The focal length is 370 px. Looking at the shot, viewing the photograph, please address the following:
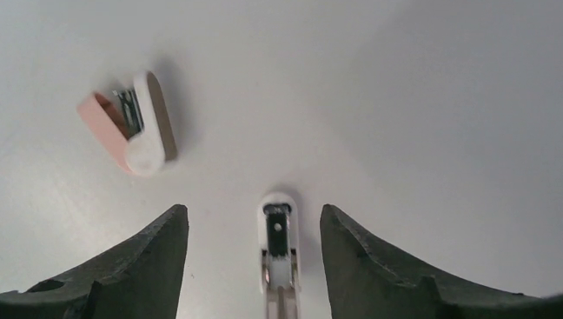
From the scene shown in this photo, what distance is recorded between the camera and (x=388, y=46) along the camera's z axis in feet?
0.823

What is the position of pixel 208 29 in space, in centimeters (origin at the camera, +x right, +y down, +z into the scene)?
(-4.9, -8.6, 24.7)

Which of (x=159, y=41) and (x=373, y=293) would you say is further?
(x=159, y=41)

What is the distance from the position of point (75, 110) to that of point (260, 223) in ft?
0.490

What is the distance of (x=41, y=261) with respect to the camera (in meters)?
0.257

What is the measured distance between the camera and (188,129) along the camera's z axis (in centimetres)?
25.2

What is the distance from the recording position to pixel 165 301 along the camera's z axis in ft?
0.349

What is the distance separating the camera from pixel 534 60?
254mm

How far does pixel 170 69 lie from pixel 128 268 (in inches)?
7.53

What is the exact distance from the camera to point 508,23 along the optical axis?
0.252 metres

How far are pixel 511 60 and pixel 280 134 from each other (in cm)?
15.9

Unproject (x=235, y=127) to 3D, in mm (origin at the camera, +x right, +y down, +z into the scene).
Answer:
(-32, -22, 252)

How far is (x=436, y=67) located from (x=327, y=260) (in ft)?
0.572

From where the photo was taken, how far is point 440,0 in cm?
25.0

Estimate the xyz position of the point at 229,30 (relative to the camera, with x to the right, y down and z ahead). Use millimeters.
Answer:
(-35, -85, 247)

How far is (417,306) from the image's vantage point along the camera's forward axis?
2.44 inches

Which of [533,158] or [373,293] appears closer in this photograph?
[373,293]

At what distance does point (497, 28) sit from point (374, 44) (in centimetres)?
8.0

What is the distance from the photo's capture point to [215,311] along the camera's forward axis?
26.3 centimetres

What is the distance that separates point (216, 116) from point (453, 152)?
16.1 cm

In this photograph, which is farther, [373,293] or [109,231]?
[109,231]
